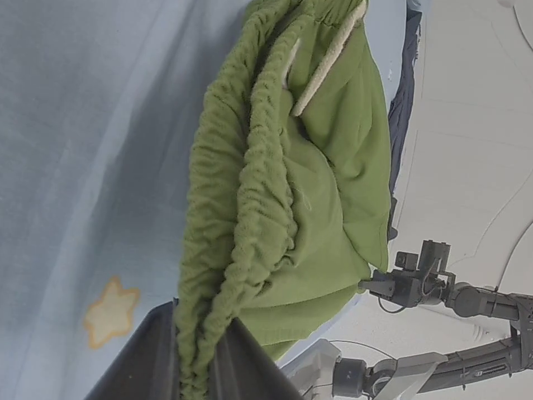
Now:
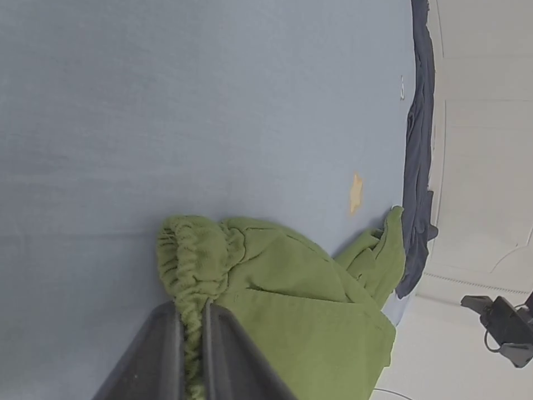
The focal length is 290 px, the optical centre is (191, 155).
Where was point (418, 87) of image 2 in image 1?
[400, 88]
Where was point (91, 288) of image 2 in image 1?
out of view
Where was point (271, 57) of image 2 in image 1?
out of view
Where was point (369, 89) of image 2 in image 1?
[376, 38]
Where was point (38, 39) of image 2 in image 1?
out of view
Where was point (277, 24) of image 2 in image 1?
out of view
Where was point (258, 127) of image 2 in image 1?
out of view
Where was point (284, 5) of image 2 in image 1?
out of view
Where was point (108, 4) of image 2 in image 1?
out of view
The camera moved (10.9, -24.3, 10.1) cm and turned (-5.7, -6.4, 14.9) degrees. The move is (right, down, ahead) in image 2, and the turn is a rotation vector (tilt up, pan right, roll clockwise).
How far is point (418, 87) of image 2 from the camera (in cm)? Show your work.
Match in image 1: (400, 88)
Lens distortion: too large to triangulate
Depth: about 44.5 cm
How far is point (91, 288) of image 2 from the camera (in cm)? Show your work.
Match in image 1: out of view, so can't triangulate
Depth: about 8.3 cm
